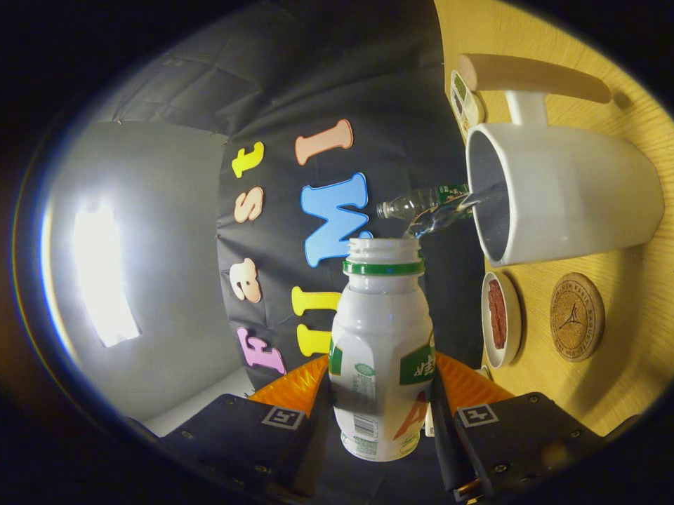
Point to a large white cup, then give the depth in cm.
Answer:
(574, 193), 3.4 cm

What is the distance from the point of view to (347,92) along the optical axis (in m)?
0.764

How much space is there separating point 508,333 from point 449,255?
521 mm

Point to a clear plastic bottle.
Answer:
(420, 202)

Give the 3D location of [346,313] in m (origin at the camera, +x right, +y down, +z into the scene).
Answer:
(0.004, 0.031, 0.099)

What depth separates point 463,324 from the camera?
2.061ft

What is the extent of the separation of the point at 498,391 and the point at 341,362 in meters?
0.076

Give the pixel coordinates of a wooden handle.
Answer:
(533, 76)

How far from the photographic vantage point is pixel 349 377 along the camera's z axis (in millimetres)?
93

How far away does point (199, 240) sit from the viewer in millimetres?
1410

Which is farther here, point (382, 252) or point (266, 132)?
point (266, 132)

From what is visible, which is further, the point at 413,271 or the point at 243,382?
the point at 243,382

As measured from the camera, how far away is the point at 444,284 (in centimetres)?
66.2

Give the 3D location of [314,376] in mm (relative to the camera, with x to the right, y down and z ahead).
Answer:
(-15, 72, 103)

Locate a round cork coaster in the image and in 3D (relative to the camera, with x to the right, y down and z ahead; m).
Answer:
[576,317], at (0.136, 0.043, 0.072)

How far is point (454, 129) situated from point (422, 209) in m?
0.607

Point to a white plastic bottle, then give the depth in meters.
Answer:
[382, 351], 0.087 meters

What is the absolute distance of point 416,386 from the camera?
0.088 metres

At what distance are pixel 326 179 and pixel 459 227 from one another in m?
0.543

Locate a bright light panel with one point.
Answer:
[101, 270]

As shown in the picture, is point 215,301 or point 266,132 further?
point 215,301

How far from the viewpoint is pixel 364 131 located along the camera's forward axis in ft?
2.575

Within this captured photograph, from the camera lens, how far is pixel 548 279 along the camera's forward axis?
0.418 ft
